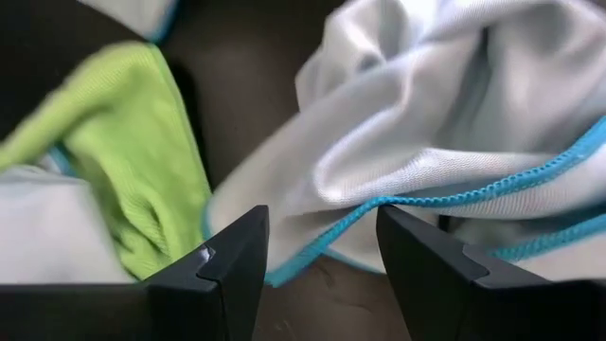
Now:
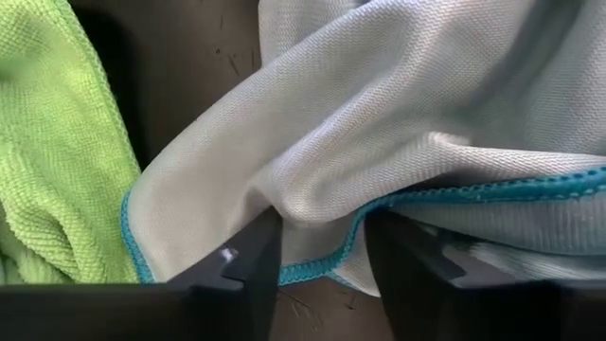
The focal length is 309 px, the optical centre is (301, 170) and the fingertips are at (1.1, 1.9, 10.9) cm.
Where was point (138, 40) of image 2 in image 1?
[204, 82]
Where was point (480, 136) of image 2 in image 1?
[452, 147]
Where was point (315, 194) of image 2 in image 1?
[340, 188]
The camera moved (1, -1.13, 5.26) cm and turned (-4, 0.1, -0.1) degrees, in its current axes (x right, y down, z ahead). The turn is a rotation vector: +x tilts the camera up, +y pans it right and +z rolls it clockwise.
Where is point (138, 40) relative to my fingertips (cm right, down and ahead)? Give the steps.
In image 1: (204, 82)
Lens distortion: small
Corrected for the turn = (204, 82) rotated by (4, -0.1, 0.1) degrees = (201, 58)
Disparity in x = 201 - 138 = 63 px
Pixels from centre = 201 - 301 = -100 px
Depth = (focal length * move right - pixels from centre * move ahead) / disparity = (309 * 1 - (-100) * 5.26) / 63 = (309 - (-526)) / 63 = 835 / 63 = 13.3 cm
Right of the camera = (x - centre x) * depth / focal length = (138 - 301) * 13.3 / 309 = -7.0 cm
Down from the camera = (y - centre y) * depth / focal length = (40 - 170) * 13.3 / 309 = -5.6 cm
Offset = (right, down, depth) - fingertips = (-7.0, -5.6, 13.3) - (1.1, 1.9, 10.9) = (-8.1, -7.5, 2.4) cm
If I closed now, would that point be between the fingertips? no
